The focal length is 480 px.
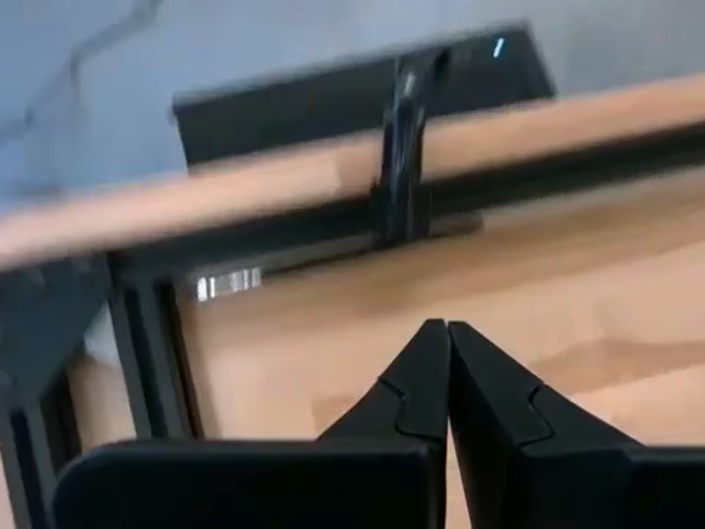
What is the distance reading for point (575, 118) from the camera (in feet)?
0.700

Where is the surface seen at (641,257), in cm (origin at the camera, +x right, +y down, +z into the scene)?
(14.0, -0.3, 21.7)

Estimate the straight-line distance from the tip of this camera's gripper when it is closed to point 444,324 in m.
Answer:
0.009

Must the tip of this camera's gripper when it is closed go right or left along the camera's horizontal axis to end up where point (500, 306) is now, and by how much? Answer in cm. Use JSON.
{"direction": "right", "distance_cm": 4.9}

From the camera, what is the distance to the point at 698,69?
105.6 cm

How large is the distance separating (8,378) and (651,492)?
24.4cm

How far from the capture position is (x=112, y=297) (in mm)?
213

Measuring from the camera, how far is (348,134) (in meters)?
0.590

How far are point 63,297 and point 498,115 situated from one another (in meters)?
0.210

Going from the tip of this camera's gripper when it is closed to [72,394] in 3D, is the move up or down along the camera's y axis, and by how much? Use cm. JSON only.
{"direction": "down", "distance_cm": 3.9}

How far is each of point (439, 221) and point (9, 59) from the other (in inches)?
52.50

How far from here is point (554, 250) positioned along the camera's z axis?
0.720ft

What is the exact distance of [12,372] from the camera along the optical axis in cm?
21.1

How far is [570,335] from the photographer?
218mm

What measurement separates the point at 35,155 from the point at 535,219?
125.5 cm

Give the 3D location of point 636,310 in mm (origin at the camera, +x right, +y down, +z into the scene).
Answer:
(138, 22, 216)

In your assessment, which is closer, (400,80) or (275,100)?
(400,80)

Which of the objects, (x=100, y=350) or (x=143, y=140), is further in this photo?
(x=143, y=140)

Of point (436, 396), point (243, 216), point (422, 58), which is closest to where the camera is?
point (436, 396)

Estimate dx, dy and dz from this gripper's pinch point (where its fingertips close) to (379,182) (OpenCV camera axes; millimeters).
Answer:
(-10, -54, 91)

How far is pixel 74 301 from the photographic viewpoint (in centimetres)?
21.1

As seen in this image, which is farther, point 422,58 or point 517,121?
point 422,58

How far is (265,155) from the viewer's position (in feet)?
1.955

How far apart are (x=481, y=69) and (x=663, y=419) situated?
490mm

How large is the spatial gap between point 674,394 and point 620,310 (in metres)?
0.049

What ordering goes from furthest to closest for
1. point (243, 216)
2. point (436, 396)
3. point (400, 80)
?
point (243, 216), point (400, 80), point (436, 396)

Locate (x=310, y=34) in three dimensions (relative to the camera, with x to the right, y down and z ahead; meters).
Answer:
(-0.095, -0.535, 1.122)
